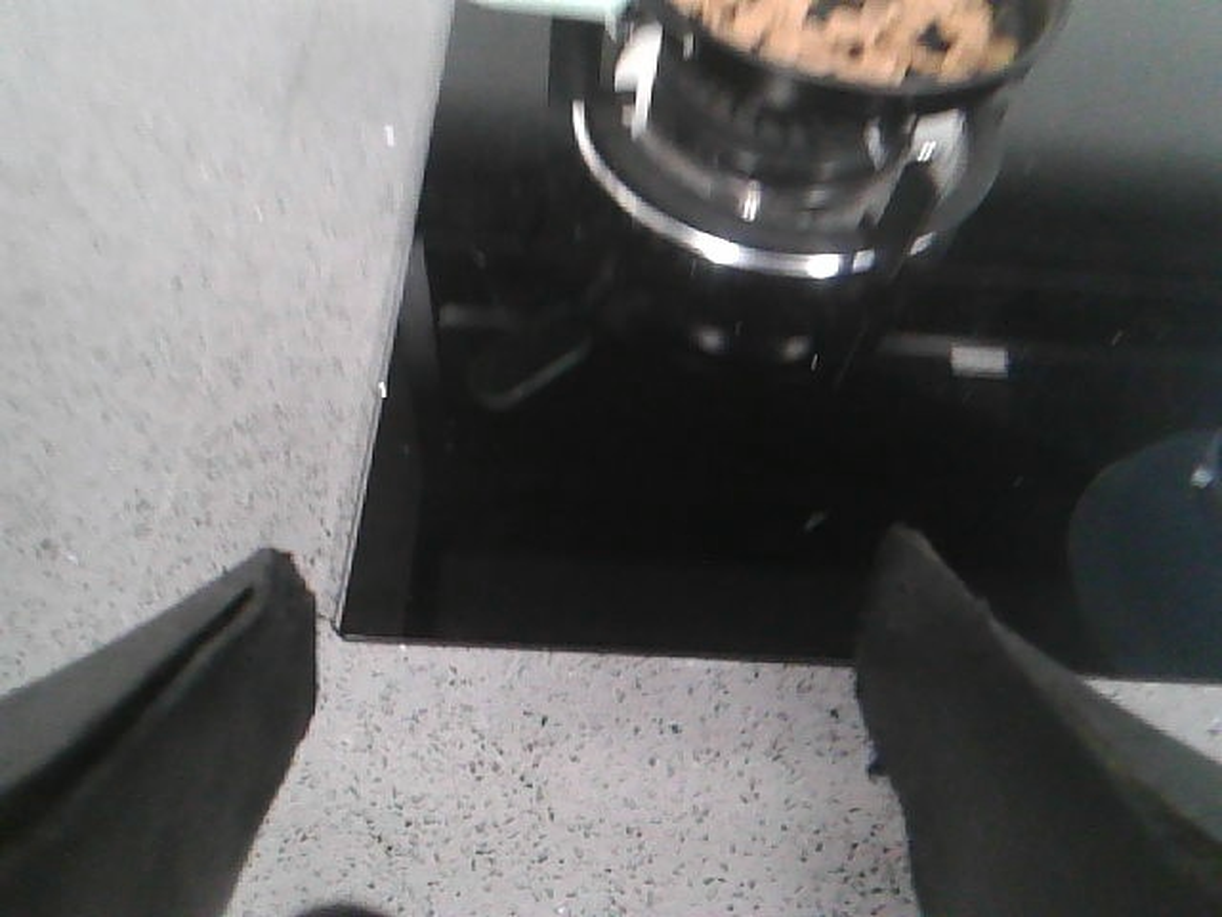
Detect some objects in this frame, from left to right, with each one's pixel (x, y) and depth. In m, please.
- black glass cooktop: [594, 434], 0.319 m
- black frying pan: [699, 35], 0.301 m

